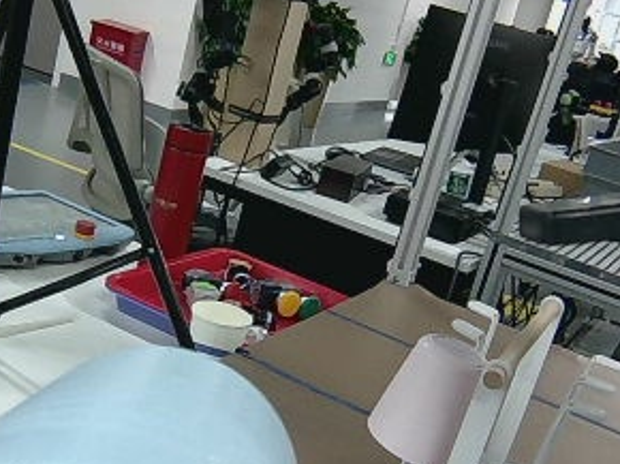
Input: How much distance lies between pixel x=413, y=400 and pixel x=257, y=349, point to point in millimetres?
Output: 357 millimeters
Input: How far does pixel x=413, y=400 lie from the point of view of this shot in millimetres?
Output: 742 millimeters
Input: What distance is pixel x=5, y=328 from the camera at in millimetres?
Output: 1126 millimeters
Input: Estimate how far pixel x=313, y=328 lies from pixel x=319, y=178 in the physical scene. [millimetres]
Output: 1106 millimeters
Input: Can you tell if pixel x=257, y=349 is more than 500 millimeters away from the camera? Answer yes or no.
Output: Yes
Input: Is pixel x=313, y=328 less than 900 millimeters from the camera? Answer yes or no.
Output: No
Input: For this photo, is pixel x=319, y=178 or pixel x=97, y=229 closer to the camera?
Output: Pixel x=97, y=229
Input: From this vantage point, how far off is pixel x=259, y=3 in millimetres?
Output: 2178 millimeters
